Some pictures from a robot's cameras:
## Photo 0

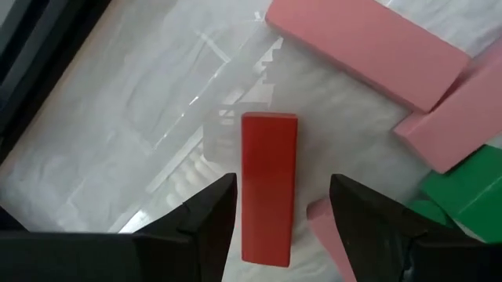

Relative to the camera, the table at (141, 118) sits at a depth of 0.136 m.
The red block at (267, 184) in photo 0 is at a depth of 0.117 m.
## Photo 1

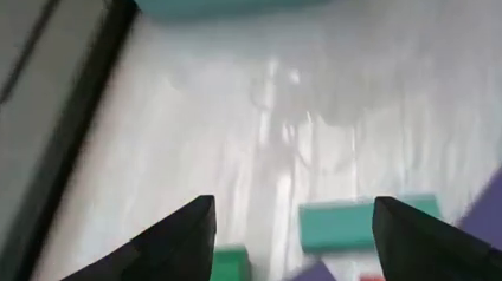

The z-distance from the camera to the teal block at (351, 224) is 0.208 m.
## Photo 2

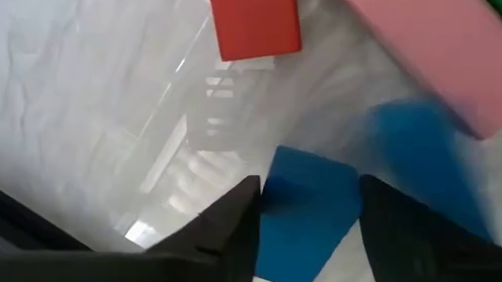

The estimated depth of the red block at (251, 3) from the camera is 0.090 m.
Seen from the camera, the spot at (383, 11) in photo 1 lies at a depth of 0.300 m.
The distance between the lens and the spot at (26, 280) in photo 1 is 0.250 m.
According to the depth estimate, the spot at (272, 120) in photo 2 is 0.115 m from the camera.
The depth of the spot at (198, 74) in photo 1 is 0.310 m.
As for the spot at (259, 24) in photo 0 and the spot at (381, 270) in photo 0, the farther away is the spot at (259, 24) in photo 0.
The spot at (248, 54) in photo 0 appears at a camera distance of 0.119 m.
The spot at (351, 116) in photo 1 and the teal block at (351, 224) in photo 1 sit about 0.082 m from each other.
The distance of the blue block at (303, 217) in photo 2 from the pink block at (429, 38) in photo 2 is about 0.061 m.
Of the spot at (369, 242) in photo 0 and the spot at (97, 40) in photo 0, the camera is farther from the spot at (97, 40) in photo 0.
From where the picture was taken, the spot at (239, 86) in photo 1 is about 0.294 m away.
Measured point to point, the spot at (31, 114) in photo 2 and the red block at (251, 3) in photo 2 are 0.100 m apart.
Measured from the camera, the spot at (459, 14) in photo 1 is 0.282 m away.
